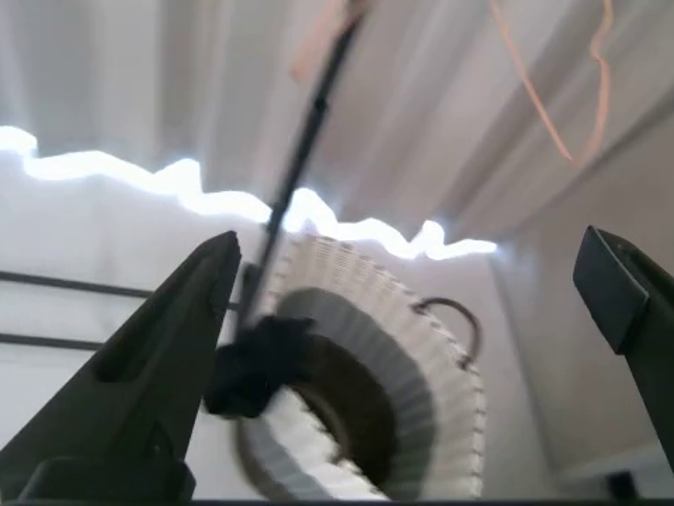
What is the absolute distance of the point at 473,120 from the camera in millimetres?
1135

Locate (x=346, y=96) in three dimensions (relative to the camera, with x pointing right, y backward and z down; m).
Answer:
(0.024, -1.096, -0.379)

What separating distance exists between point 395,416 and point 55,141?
1.076 m

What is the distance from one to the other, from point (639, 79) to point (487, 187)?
1.563ft

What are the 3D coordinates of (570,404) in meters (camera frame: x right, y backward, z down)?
(0.653, -1.210, 0.422)

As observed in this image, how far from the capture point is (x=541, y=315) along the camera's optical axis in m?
1.369

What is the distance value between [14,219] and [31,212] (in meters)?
0.038

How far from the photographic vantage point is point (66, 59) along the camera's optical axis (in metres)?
1.052

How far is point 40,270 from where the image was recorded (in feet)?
3.575

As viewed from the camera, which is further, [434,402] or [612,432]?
[612,432]

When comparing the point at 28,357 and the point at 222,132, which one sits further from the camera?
the point at 222,132

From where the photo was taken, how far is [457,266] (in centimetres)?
153.2

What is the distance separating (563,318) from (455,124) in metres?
0.656

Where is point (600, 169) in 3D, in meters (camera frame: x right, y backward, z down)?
(0.787, -1.287, -0.250)

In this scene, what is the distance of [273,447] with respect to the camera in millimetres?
781

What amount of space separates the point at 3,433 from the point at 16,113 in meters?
0.739

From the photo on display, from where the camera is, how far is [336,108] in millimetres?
1122

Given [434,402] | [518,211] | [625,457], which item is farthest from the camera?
[518,211]

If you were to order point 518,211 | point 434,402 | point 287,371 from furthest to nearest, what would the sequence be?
point 518,211
point 434,402
point 287,371

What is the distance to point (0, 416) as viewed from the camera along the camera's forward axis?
3.022ft

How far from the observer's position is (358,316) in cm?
96.8

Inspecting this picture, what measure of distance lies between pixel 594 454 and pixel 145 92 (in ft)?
4.726

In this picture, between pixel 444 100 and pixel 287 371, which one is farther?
pixel 444 100
